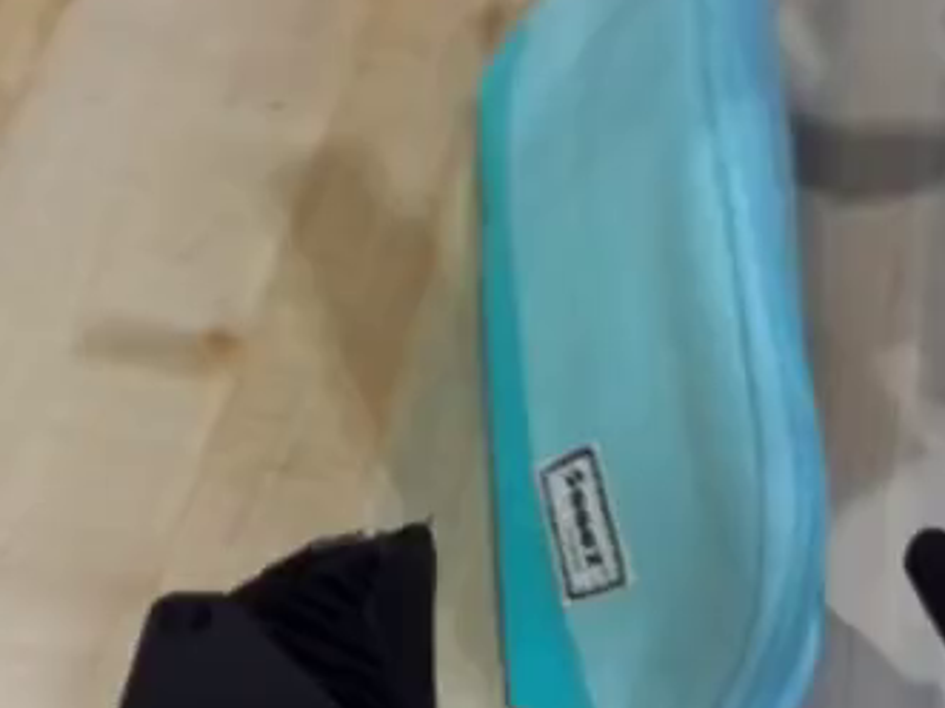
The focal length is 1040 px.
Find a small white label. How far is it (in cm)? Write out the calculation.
Pixel: (592, 555)
Edges: (567, 456), (598, 592)
Size in the image = √((598 - 567)² + (592 - 456)²) = 139 px
Actual size ≈ 3.2 cm
Depth = focal length × actual size / size in the image = 1040 × 3.2 / 139 = 23.9 cm
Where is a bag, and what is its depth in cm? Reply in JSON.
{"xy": [649, 366], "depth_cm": 21.2}
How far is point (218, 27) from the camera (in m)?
0.34
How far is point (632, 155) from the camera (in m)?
0.22
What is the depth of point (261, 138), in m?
0.32
